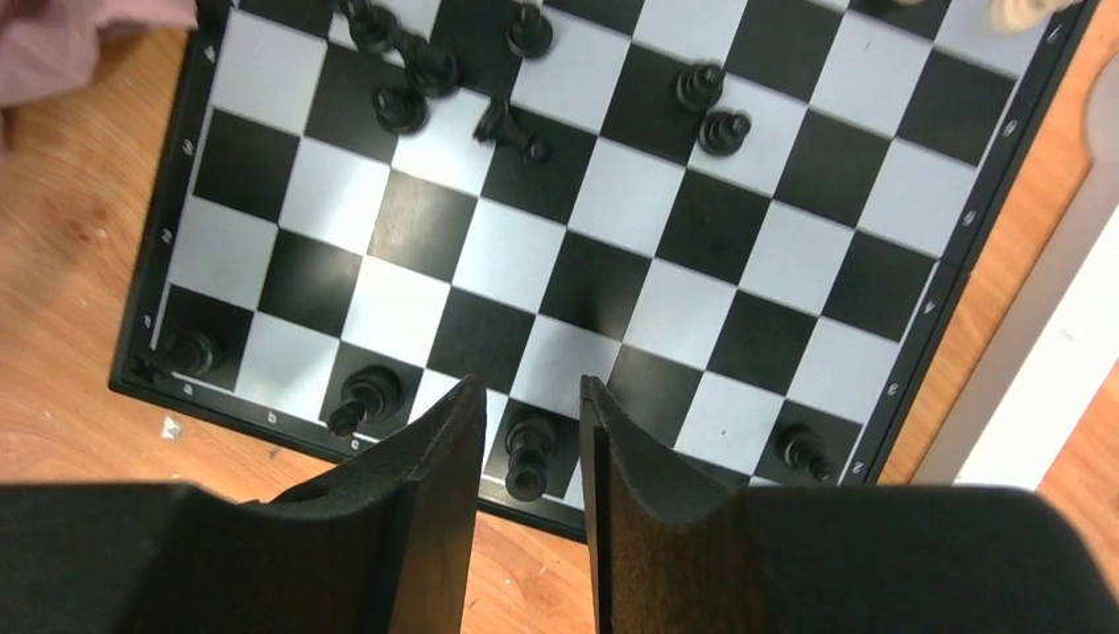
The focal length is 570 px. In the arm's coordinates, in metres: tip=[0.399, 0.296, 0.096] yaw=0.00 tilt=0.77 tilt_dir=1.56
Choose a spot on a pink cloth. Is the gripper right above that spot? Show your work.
Pink cloth: at (52, 29)
Spot straight below the gripper: (535, 353)
Offset right in the picture ≈ -0.154 m
Offset up in the picture ≈ 0.106 m
Picture right, in the arm's axes = (cos(yaw), sin(yaw)) = (cos(0.00), sin(0.00)) = (1.000, 0.000)
Picture up, in the arm's axes = (-sin(yaw), cos(yaw)) = (0.000, 1.000)
Move = offset right * picture right + offset up * picture up = -0.154 * (1.000, 0.000) + 0.106 * (0.000, 1.000) = (-0.154, 0.106) m
Goal = tip + move = (0.399, 0.296) + (-0.154, 0.106) = (0.245, 0.402) m
Distance to move = sqrt((-0.154)^2 + 0.106^2) = 0.187 m
Lined up (within 0.02 m)? 0.187 >= 0.02, so no
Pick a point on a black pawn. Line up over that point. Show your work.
Black pawn: at (725, 128)
Spot straight below the gripper: (535, 353)
Offset right in the picture ≈ 0.061 m
Offset up in the picture ≈ 0.076 m
Picture right, in the arm's axes = (cos(yaw), sin(yaw)) = (cos(0.00), sin(0.00)) = (1.000, 0.000)
Picture up, in the arm's axes = (-sin(yaw), cos(yaw)) = (0.000, 1.000)
Move = offset right * picture right + offset up * picture up = 0.061 * (1.000, 0.000) + 0.076 * (0.000, 1.000) = (0.061, 0.076) m
Goal = tip + move = (0.399, 0.296) + (0.061, 0.076) = (0.460, 0.372) m
Distance to move = sqrt(0.061^2 + 0.076^2) = 0.097 m
Lined up already (within 0.02 m)? 0.097 >= 0.02, so no
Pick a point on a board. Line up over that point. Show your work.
Board: at (735, 283)
Spot straight below the gripper: (535, 353)
Offset right in the picture ≈ 0.070 m
Offset up in the picture ≈ 0.026 m
Picture right, in the arm's axes = (cos(yaw), sin(yaw)) = (cos(0.00), sin(0.00)) = (1.000, 0.000)
Picture up, in the arm's axes = (-sin(yaw), cos(yaw)) = (0.000, 1.000)
Move = offset right * picture right + offset up * picture up = 0.070 * (1.000, 0.000) + 0.026 * (0.000, 1.000) = (0.070, 0.026) m
Goal = tip + move = (0.399, 0.296) + (0.070, 0.026) = (0.469, 0.322) m
Distance to move = sqrt(0.070^2 + 0.026^2) = 0.075 m
Lined up already (within 0.02 m)? 0.075 >= 0.02, so no
